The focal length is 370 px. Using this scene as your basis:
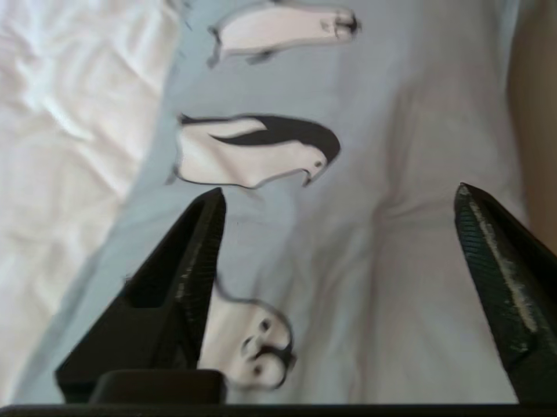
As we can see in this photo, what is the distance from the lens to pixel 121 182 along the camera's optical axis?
38.0cm

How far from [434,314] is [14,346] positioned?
0.314 meters

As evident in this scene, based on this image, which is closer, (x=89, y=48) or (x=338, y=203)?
(x=338, y=203)

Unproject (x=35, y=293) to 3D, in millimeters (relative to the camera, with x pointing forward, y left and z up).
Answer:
(326, 200, -71)

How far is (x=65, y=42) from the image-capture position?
1.506 ft

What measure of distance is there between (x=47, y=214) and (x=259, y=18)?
257 mm

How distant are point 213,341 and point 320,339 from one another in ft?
0.167

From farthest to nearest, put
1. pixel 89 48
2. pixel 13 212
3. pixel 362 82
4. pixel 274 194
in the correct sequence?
pixel 89 48 > pixel 13 212 > pixel 362 82 > pixel 274 194

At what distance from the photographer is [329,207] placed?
18.9 cm

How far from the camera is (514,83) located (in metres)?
0.414

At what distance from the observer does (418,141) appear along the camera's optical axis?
214 mm

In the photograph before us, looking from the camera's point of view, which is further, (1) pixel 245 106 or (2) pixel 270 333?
(1) pixel 245 106

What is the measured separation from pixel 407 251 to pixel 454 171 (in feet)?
0.218

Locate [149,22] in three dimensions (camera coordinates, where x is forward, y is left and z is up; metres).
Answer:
(0.484, 0.160, 0.233)

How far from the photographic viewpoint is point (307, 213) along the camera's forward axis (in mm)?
190

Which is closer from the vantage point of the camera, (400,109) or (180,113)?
(400,109)

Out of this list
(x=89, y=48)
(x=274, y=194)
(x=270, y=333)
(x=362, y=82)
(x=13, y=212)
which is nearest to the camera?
(x=270, y=333)

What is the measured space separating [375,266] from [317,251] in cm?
3.1

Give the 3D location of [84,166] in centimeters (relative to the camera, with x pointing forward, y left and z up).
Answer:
(38.5, 18.9, 4.1)

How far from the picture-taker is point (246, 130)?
0.242 m

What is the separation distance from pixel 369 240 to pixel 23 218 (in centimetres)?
32.4

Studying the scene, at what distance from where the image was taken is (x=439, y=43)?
10.26 inches

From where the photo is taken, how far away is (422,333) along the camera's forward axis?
181 millimetres
